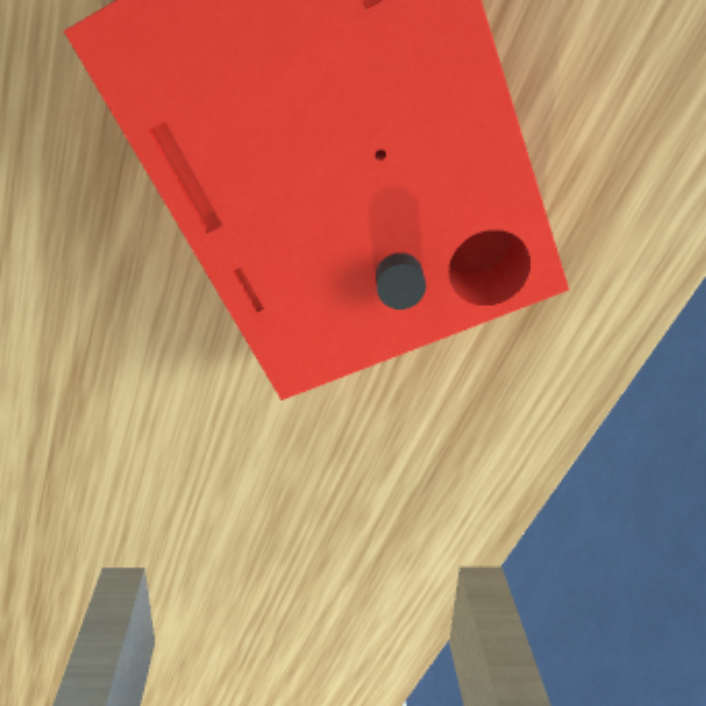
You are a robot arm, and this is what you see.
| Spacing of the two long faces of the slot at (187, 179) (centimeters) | 0.8 |
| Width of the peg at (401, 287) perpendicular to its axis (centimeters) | 2.1 |
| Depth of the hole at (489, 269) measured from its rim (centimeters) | 3.9 |
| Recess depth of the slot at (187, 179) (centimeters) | 0.3 |
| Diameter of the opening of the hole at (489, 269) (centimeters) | 3.6 |
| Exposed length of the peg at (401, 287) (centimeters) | 1.4 |
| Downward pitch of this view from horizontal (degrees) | 61 |
